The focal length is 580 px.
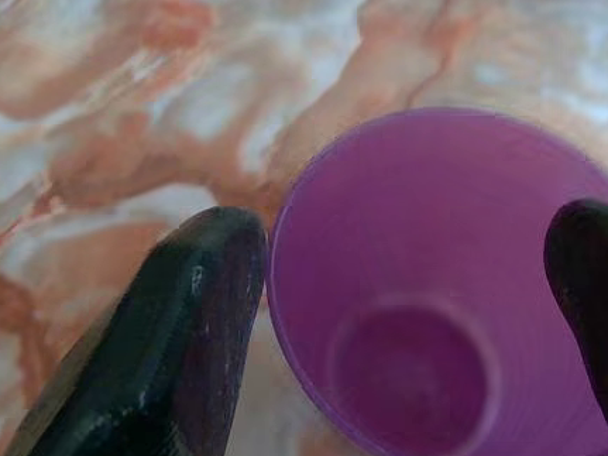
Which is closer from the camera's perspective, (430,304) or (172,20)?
(430,304)

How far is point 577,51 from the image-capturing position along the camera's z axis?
0.801ft

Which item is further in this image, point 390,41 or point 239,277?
point 390,41

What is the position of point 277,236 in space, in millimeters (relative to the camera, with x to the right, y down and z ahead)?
(-7, 2, 152)

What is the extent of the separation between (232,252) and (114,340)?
2.5 centimetres

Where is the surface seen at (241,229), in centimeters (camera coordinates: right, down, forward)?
(-1.0, 0.0, 9.5)

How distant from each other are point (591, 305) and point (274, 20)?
21.5 centimetres

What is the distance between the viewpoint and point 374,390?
0.18m

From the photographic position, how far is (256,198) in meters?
0.21

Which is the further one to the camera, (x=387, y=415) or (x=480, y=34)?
(x=480, y=34)

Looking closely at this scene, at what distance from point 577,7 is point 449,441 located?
0.691 ft

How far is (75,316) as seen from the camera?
195mm

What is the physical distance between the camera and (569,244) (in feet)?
0.31

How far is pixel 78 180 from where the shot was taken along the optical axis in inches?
8.78

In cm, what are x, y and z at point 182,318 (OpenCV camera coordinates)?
(-1.4, 1.0, 6.8)

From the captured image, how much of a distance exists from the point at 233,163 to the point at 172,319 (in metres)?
0.16

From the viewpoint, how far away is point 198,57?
253mm

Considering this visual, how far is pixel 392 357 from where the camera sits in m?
0.18

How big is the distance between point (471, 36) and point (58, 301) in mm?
199

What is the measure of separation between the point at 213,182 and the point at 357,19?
0.11 metres

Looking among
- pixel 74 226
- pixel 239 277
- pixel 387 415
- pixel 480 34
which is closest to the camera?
pixel 239 277

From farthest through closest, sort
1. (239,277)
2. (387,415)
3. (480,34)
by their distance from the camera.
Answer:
(480,34) > (387,415) > (239,277)

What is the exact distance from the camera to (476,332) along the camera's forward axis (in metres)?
0.18
